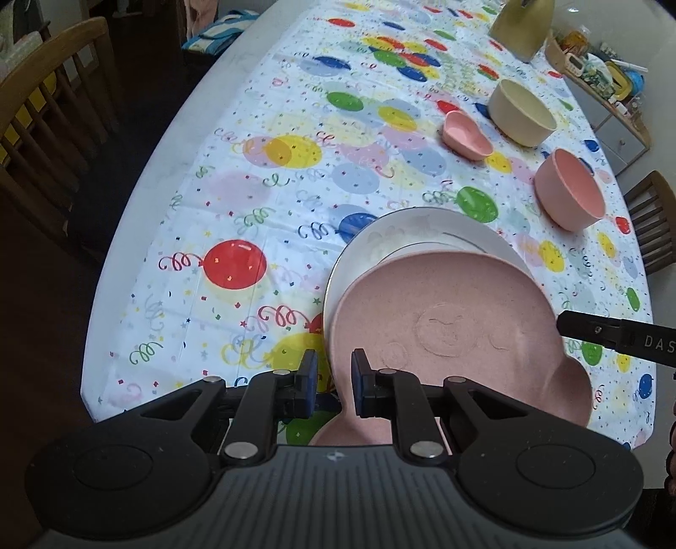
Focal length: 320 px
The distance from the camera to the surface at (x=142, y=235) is 9 in.
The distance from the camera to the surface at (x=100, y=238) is 21 in.
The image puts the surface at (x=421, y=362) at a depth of 8 in.
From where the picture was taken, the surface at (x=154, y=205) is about 9 in away.
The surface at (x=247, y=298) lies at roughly 9 in from the camera.
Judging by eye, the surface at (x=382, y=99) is 14 in from the camera.
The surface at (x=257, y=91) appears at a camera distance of 12 in.
